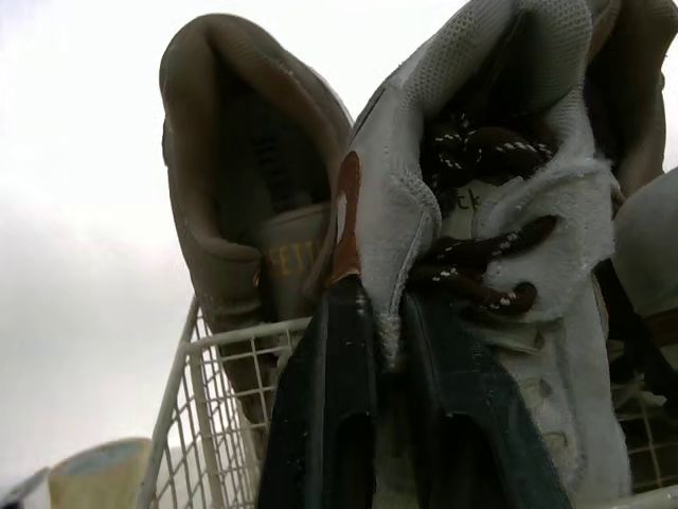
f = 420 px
> Which has the larger distance to the camera, the point at column 493, row 144 or the point at column 227, row 32? Reply in plain English.
The point at column 227, row 32 is the more distant one.
> From the camera, how far is the point at column 335, row 379 in m? Reply in plain English.
Close to 0.06 m.
> Going by depth from the camera, is the point at column 513, row 25 the nearer one relative to the point at column 284, row 302? True or false?
true
> Am I right that the point at column 362, row 351 is closer to the camera than the point at column 389, row 127, or not? True or false?
true
> distance the point at column 389, row 127 and the point at column 335, row 379
In m, please. Reply in plain English.
It's about 0.05 m.
> How long would a straight line from the point at column 493, row 144 to the point at column 227, row 32 be in m? Reply in plain English.
Just about 0.09 m.
